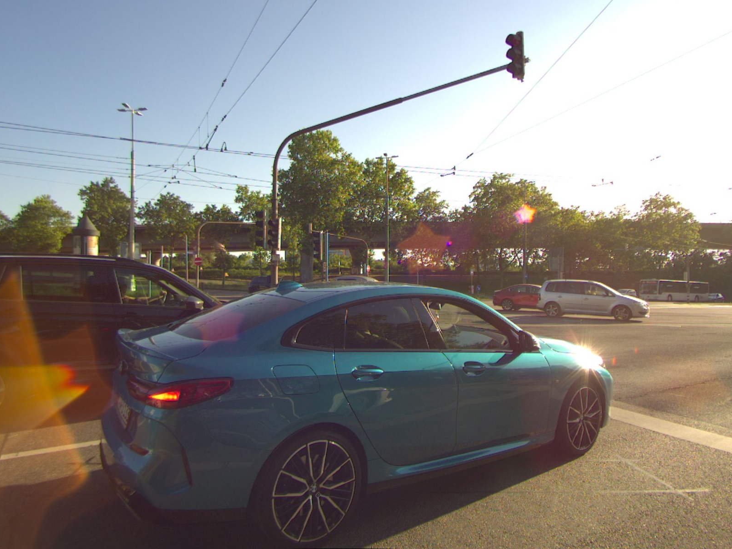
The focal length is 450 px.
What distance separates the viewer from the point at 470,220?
76749 millimetres

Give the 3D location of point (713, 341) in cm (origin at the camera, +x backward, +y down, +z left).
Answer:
(-1167, 160, -867)

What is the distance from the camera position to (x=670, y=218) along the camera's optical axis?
79887mm

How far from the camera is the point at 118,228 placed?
74099 mm

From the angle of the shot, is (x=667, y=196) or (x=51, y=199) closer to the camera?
(x=51, y=199)

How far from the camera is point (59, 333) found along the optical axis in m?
4.46

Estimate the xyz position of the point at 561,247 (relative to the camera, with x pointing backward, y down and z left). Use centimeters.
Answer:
(-6767, -375, -2865)

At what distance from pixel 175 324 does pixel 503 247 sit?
69.0 metres

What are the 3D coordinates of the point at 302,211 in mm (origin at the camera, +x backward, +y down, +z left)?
(-51577, -6987, 7301)

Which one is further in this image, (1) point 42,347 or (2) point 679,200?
(2) point 679,200

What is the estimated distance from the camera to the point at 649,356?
902 cm

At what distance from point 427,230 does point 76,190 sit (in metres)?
54.1

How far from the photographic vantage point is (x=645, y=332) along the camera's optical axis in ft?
43.7

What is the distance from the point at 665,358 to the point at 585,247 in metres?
63.6

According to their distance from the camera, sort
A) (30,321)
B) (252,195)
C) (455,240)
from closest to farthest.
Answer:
(30,321) → (252,195) → (455,240)

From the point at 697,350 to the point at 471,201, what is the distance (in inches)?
2540

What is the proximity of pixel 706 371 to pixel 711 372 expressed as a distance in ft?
0.19

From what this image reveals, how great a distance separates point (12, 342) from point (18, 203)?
288 feet

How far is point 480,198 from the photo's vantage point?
245 feet

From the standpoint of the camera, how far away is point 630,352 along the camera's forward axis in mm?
9659

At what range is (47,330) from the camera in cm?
442

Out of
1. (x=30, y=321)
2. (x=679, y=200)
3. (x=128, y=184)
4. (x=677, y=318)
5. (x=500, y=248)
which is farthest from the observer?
(x=679, y=200)

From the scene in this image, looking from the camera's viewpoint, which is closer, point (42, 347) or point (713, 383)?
point (42, 347)
